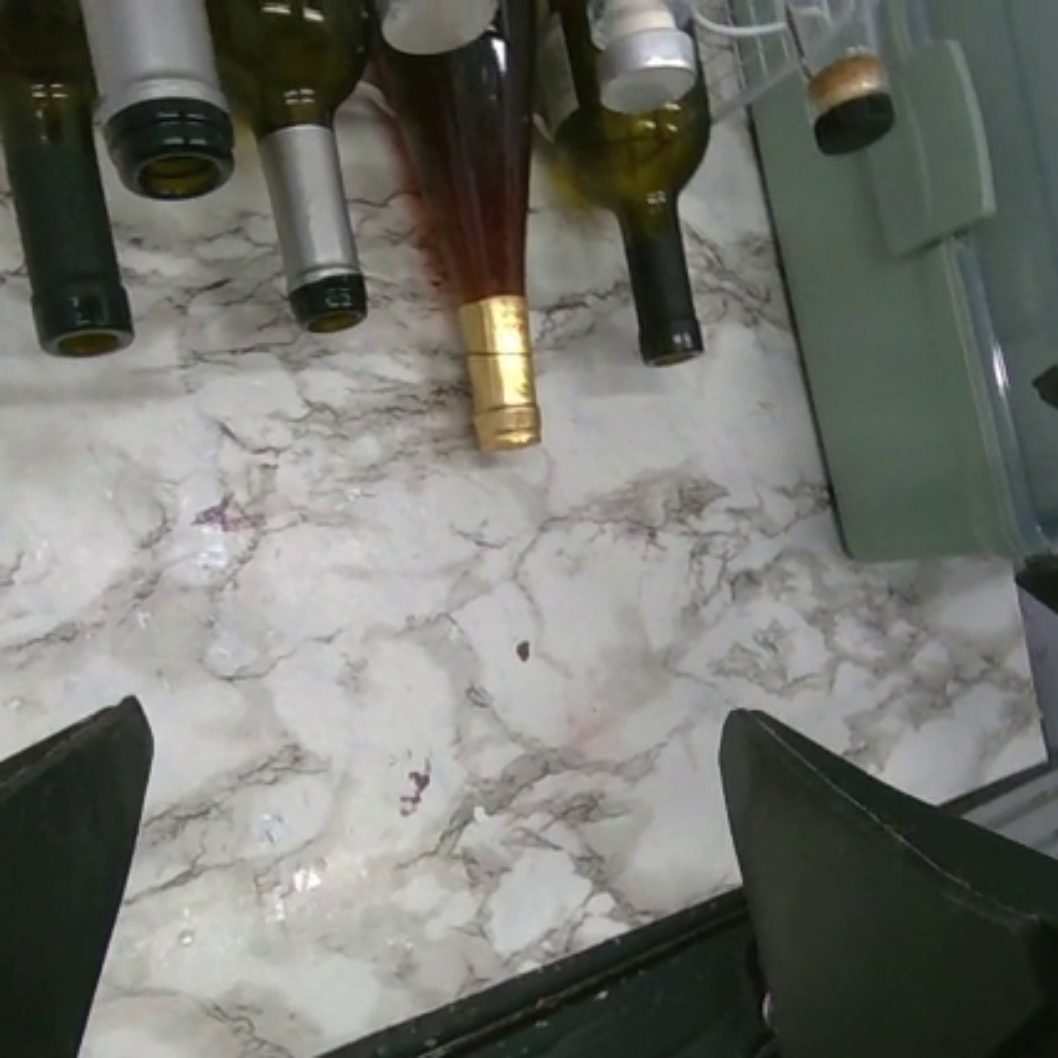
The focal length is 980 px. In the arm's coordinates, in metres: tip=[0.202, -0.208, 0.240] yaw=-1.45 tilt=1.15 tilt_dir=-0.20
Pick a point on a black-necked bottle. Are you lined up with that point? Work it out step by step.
Black-necked bottle: pixel (13, 55)
Spot straight below the gripper: (81, 761)
Offset right in the picture ≈ -0.049 m
Offset up in the picture ≈ 0.208 m
Picture right, in the arm's axes = (cos(yaw), sin(yaw)) = (cos(-1.45), sin(-1.45)) = (0.121, -0.993)
Picture up, in the arm's axes = (-sin(yaw), cos(yaw)) = (0.993, 0.121)
Move = offset right × picture right + offset up × picture up = -0.049 × (0.121, -0.993) + 0.208 × (0.993, 0.121) = (0.201, 0.074) m
Target = tip + move = (0.202, -0.208) + (0.201, 0.074) = (0.403, -0.134) m
Length of the move = √(0.201² + 0.074²) = 0.214 m
Lined up (within 0.02 m)? 0.214 ≥ 0.02, so no
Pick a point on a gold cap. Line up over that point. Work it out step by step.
Gold cap: pixel (495, 324)
Spot straight below the gripper: (81, 761)
Offset right in the picture ≈ 0.145 m
Offset up in the picture ≈ 0.184 m
Picture right, in the arm's axes = (cos(yaw), sin(yaw)) = (cos(-1.45), sin(-1.45)) = (0.121, -0.993)
Picture up, in the arm's axes = (-sin(yaw), cos(yaw)) = (0.993, 0.121)
Move = offset right × picture right + offset up × picture up = 0.145 × (0.121, -0.993) + 0.184 × (0.993, 0.121) = (0.200, -0.122) m
Target = tip + move = (0.202, -0.208) + (0.200, -0.122) = (0.402, -0.330) m
Length of the move = √(0.200² + (-0.122)²) = 0.234 m
Lined up to begin with (within 0.02 m)? 0.234 ≥ 0.02, so no
